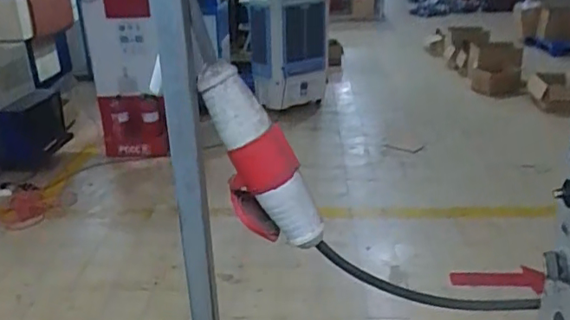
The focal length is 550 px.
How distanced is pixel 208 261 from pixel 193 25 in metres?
0.282

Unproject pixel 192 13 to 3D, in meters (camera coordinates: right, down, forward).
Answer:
(-0.100, -0.160, 0.601)

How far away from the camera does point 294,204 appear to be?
2.040 ft

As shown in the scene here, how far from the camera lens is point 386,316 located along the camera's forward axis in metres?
2.563

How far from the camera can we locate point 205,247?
2.256ft

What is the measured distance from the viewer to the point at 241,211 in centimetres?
65.5

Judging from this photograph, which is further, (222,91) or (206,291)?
(206,291)

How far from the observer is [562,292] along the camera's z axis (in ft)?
1.732

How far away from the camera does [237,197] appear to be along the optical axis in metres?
0.658

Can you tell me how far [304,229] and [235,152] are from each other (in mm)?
119

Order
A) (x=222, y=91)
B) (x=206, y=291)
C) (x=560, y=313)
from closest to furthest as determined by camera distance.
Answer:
(x=560, y=313)
(x=222, y=91)
(x=206, y=291)

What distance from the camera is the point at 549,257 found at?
0.515 m

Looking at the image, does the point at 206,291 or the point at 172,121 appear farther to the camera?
the point at 206,291

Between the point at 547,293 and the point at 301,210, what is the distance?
27.2cm

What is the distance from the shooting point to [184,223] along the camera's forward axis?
0.682 m

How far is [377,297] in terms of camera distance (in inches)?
103.73

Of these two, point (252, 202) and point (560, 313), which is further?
point (252, 202)

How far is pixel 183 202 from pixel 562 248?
0.413 metres

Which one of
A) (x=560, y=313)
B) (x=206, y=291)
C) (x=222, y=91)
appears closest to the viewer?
(x=560, y=313)

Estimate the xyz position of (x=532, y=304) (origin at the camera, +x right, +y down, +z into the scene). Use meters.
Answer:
(0.271, 0.159, 0.605)

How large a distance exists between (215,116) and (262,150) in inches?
2.55

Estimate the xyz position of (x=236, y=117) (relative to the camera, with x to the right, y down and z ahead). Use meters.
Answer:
(-0.052, -0.045, 0.584)

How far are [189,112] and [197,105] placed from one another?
0.015 meters
